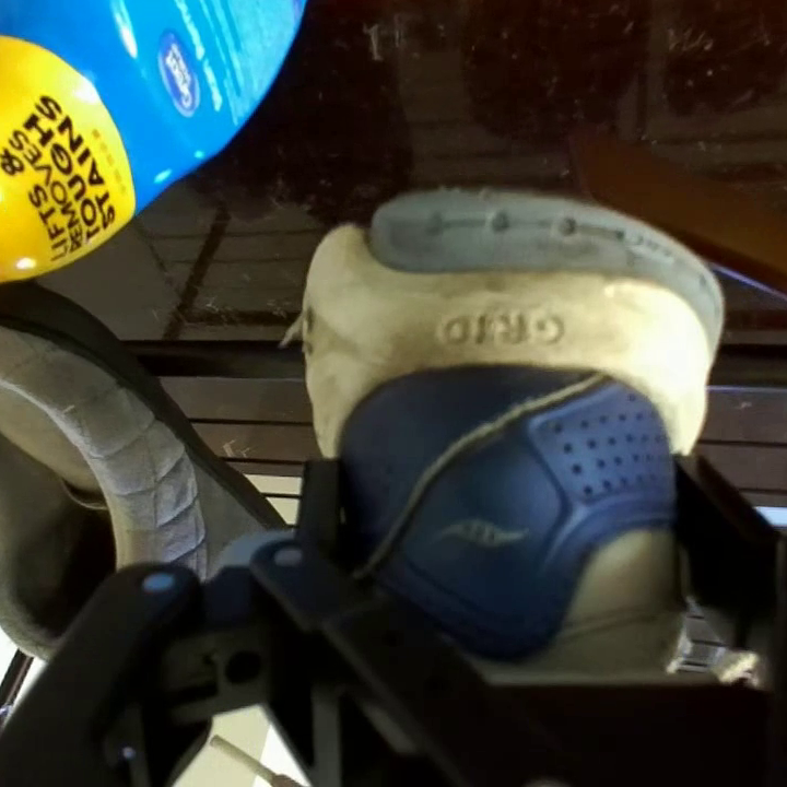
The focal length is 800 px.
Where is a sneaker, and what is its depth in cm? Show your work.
Location: (512, 320)
Endpoints: (314, 408), (671, 457)
Size in the image = √((671 − 314)² + (457 − 408)²) = 360 px
Real size ≈ 6.5 cm
Distance = focal length × real size ÷ size in the image = 800 × 6.5 ÷ 360 = 14.4 cm
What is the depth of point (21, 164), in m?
0.191
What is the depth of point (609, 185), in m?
0.243
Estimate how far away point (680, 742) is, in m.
0.086
